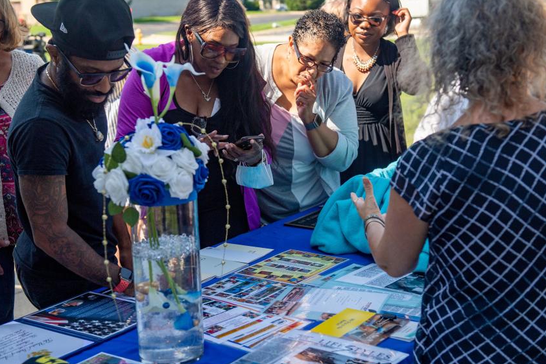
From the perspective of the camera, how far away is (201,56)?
2262 mm

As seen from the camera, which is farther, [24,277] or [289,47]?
[289,47]

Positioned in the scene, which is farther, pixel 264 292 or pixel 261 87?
pixel 261 87

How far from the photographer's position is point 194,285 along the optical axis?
1.46 m

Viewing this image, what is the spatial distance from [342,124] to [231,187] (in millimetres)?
657

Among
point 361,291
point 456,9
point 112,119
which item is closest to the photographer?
point 456,9

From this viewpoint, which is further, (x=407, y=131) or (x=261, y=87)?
(x=407, y=131)

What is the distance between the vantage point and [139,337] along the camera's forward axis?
1464 millimetres

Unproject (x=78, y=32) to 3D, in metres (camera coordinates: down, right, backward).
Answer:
(-0.42, -0.54, -1.67)

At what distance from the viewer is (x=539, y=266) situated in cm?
123

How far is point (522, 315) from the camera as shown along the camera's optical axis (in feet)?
4.10

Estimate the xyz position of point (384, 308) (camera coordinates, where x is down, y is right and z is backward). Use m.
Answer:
(0.37, 0.32, -1.74)

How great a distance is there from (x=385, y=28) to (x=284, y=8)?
189 feet

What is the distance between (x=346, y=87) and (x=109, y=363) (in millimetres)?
1772

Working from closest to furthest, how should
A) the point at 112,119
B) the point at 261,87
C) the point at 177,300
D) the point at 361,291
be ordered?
the point at 177,300
the point at 361,291
the point at 261,87
the point at 112,119

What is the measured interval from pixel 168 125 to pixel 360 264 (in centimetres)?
103

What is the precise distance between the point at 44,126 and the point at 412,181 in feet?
3.46

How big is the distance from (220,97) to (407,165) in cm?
132

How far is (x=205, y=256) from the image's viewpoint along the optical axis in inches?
87.8

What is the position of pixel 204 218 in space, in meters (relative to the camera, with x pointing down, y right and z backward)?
(0.15, -0.28, -2.42)

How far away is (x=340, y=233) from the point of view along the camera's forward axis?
224cm

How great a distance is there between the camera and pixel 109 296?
1852mm

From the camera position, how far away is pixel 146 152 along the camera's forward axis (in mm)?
1308
